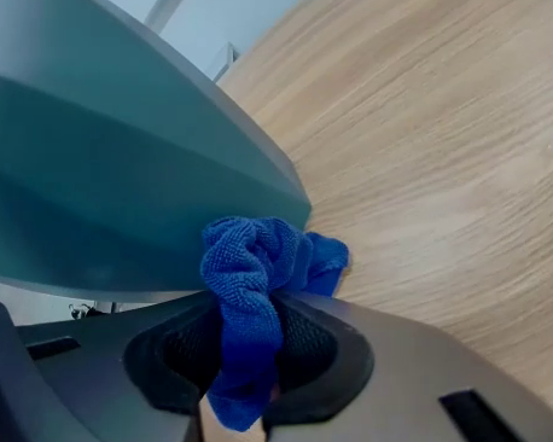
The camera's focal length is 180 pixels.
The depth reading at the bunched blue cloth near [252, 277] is 8.0 cm.
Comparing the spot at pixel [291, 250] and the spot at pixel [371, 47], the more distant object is the spot at pixel [371, 47].
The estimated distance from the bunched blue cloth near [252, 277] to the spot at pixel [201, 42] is 212.9 cm.
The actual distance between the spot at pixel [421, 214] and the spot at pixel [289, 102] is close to 21.9 cm.
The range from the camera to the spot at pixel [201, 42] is 116.7 cm.
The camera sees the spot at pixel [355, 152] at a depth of 15.3 cm.
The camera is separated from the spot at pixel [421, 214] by 11.1 cm.
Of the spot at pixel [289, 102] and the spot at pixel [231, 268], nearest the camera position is the spot at pixel [231, 268].
